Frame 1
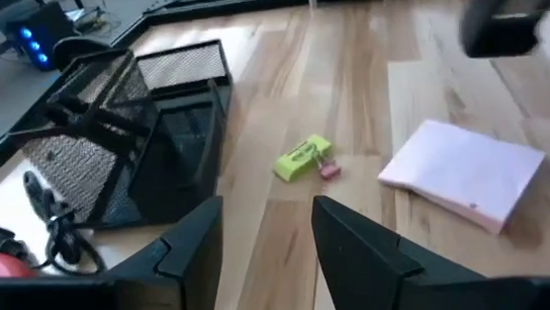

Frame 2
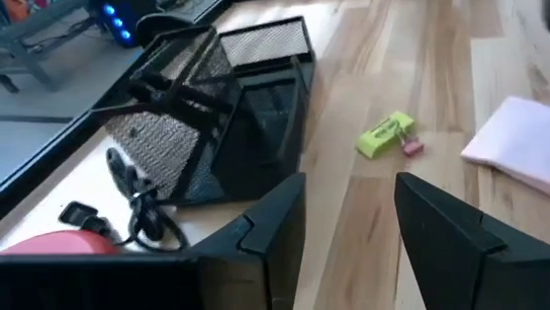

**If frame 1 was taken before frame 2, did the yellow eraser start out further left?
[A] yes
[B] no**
[A]

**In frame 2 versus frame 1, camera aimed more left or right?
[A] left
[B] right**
[A]

